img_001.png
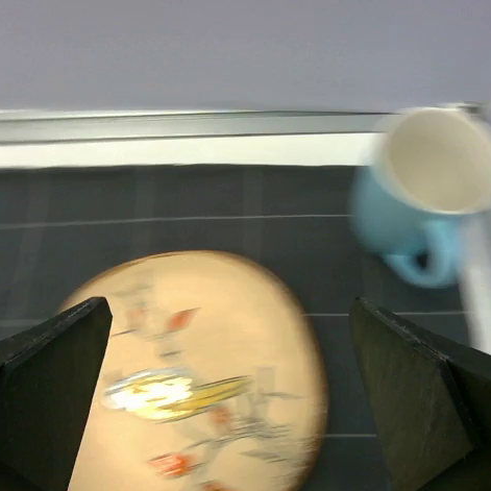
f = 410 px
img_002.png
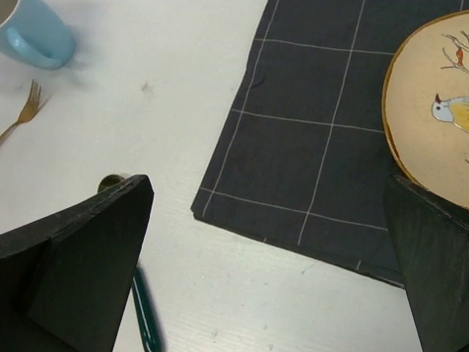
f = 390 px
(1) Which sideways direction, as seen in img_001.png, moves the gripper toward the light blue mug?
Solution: Right.
